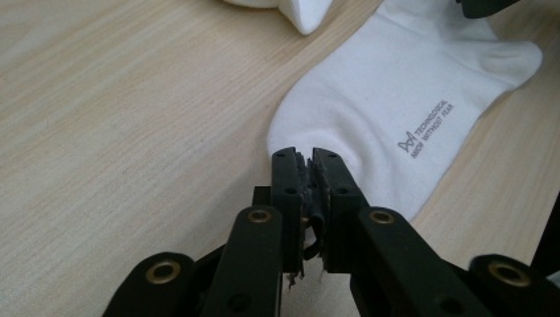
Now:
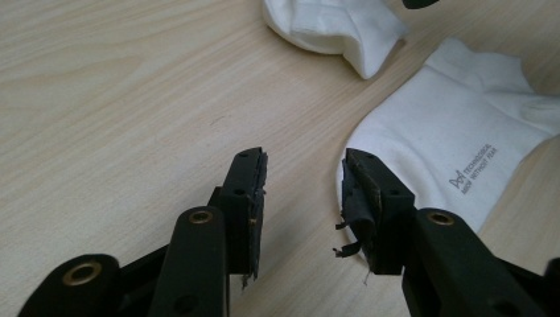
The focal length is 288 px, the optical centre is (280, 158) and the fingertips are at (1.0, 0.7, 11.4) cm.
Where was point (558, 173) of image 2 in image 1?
[519, 126]
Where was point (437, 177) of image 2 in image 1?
[384, 140]
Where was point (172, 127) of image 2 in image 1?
[69, 107]
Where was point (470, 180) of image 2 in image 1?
[422, 141]
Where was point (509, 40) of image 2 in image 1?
out of view
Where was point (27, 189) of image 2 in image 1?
out of view
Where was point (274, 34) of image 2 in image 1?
out of view
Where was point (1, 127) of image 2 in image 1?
out of view
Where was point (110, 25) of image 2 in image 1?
out of view
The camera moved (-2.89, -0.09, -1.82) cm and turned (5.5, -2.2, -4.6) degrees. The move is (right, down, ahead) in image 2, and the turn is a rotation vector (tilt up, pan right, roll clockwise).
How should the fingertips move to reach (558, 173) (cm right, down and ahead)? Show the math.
In image 1: (519, 126)
Lens distortion: small
With the camera's turn undone = (519, 126) rotated by (-5.5, 2.2, 4.6) degrees = (538, 173)
Shift in x = 538 - 558 = -20 px
Pixels from centre = 538 - 280 = 258 px
Depth = (focal length * move right - pixels from centre * move ahead) / shift = (288 * (-2.89) - 258 * (-1.82)) / (-20) = (-832.32 - (-469.56)) / (-20) = -362.76 / (-20) = 18.1 cm
Right of the camera = (x - centre x) * depth / focal length = (558 - 280) * 18.1 / 288 = 17.5 cm
Down from the camera = (y - centre y) * depth / focal length = (173 - 158) * 18.1 / 288 = 0.9 cm
Offset = (right, down, depth) - fingertips = (17.5, 0.9, 18.1) - (1.0, 0.7, 11.4) = (16.5, 0.2, 6.7) cm
Between the fingers? no
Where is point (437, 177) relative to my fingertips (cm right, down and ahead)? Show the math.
In image 1: (384, 140)
Lens distortion: small
With the camera's turn undone = (384, 140) rotated by (-5.5, 2.2, 4.6) degrees = (397, 177)
Shift in x = 397 - 437 = -40 px
Pixels from centre = 397 - 280 = 117 px
Depth = (focal length * move right - pixels from centre * move ahead) / shift = (288 * (-2.89) - 117 * (-1.82)) / (-40) = (-832.32 - (-212.94)) / (-40) = -619.38 / (-40) = 15.5 cm
Right of the camera: about 8.6 cm
Down from the camera: about 1.0 cm
Offset = (right, down, depth) - fingertips = (8.6, 1.0, 15.5) - (1.0, 0.7, 11.4) = (7.6, 0.3, 4.1) cm
Between the fingers? no
